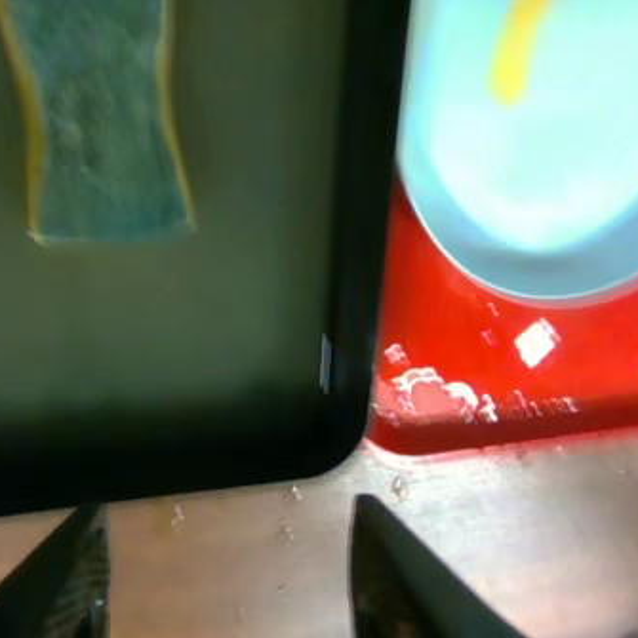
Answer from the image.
What is the lateral distance, with direction, from the gripper tips to the blue plate at (598,79)?

Right by 6.2 inches

what's the forward distance to the blue plate at (598,79) from the fingertips along the gripper's pointing direction

About 8.3 inches

